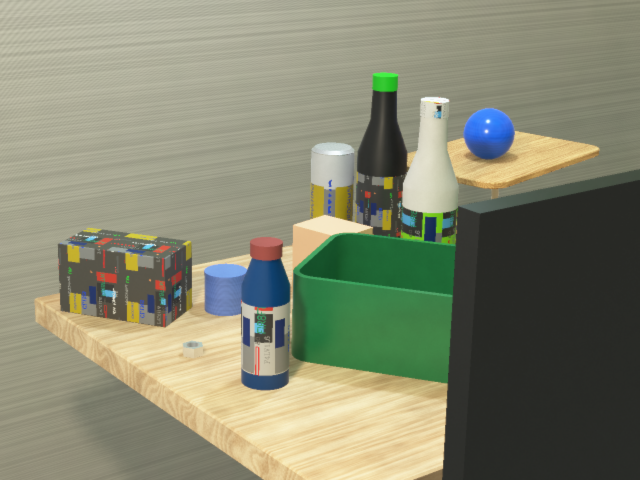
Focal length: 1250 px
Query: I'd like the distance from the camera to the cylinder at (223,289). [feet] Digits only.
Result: 4.4
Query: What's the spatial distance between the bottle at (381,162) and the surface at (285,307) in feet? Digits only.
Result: 1.2
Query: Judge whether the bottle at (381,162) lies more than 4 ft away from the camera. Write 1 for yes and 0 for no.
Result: 1
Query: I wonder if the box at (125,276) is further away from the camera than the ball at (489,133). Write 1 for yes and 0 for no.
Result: 0
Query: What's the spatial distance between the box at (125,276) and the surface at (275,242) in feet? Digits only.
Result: 0.8
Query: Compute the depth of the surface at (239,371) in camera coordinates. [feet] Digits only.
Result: 4.0
